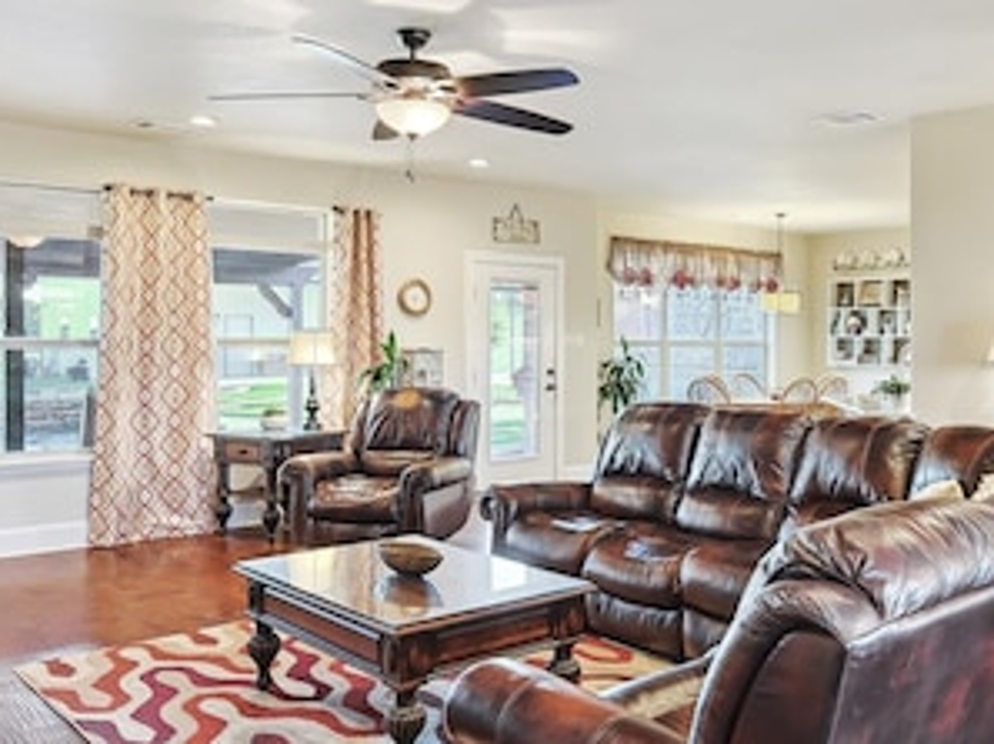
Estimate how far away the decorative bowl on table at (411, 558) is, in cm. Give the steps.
Opposite edges: (379, 555), (444, 559)
Actual size ≈ 21.8 cm
Apparent size = √((444 − 379)² + (559 − 555)²) = 65 px
Focal length ≈ 1050 px
Distance from the camera = focal length × actual size ÷ apparent size = 1050 × 21.8 ÷ 65 = 352.2 cm
